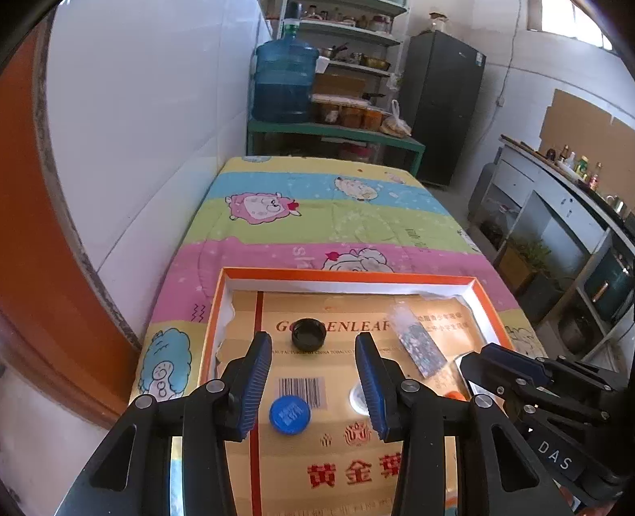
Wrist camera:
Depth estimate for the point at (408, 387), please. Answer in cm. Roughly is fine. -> Roughly 7 cm
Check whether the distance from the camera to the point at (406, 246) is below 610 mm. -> Yes
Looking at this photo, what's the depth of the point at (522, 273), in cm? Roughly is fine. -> Roughly 101 cm
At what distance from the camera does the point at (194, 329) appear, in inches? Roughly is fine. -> Roughly 8 in
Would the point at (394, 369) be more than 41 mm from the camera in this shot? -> Yes
